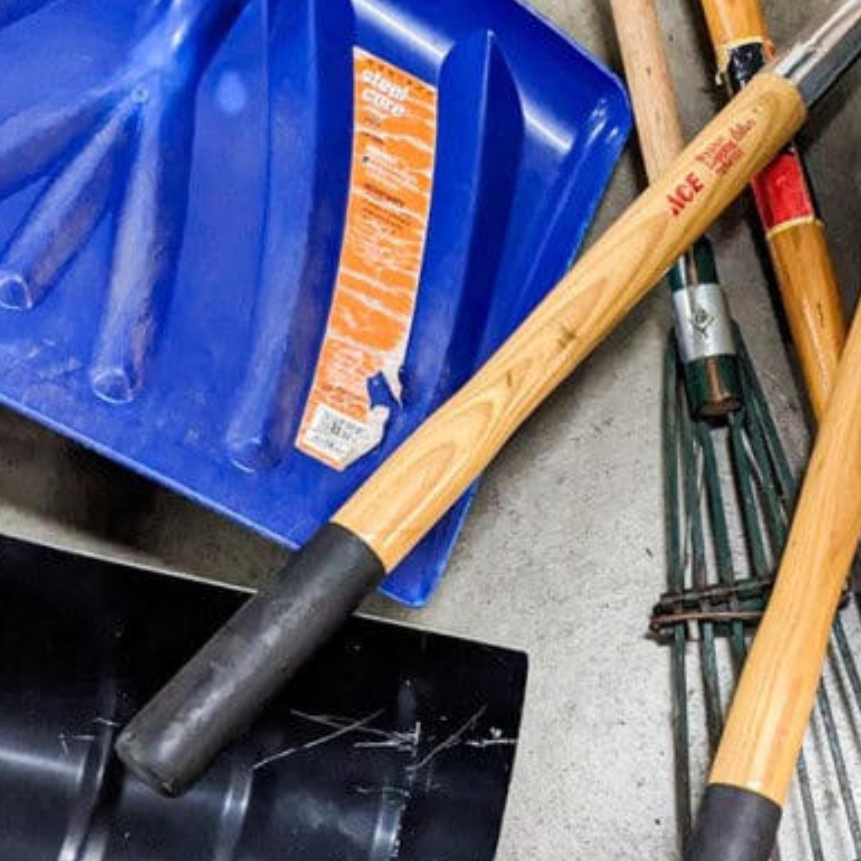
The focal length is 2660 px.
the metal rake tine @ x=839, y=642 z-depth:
1.2 meters
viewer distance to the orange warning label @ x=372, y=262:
1.2 meters
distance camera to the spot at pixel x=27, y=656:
1.2 meters
